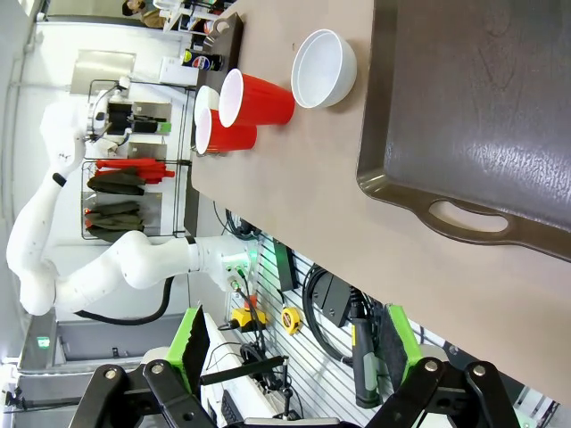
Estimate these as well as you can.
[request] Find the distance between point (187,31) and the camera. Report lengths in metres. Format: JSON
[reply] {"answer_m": 2.909}
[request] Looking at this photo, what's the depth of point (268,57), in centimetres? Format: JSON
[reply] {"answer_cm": 61.4}
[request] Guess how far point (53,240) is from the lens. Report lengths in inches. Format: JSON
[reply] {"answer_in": 140.3}
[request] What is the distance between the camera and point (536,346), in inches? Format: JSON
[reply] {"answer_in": 8.0}
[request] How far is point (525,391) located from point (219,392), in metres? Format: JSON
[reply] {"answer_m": 1.097}
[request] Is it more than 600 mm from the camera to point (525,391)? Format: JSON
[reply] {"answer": false}
